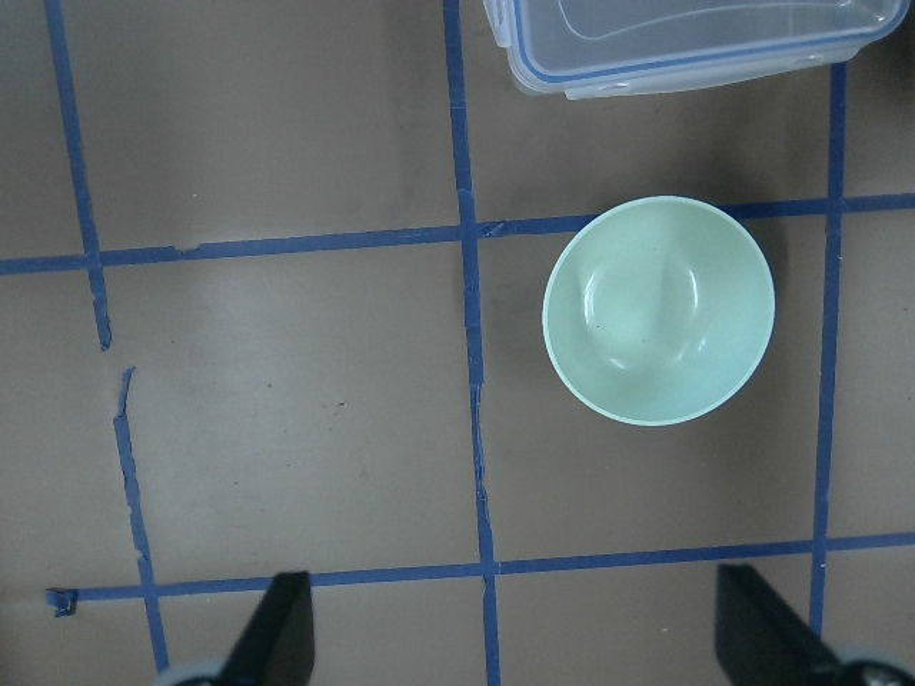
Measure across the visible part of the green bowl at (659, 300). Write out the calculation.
Actual size ≈ 13.6 cm
Edge pixels: (575, 394), (741, 228)
Size in pixels = sqrt((741 - 575)^2 + (394 - 228)^2) = 235 px
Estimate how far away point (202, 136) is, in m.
0.421
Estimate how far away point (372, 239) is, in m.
0.435
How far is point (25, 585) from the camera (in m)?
0.483
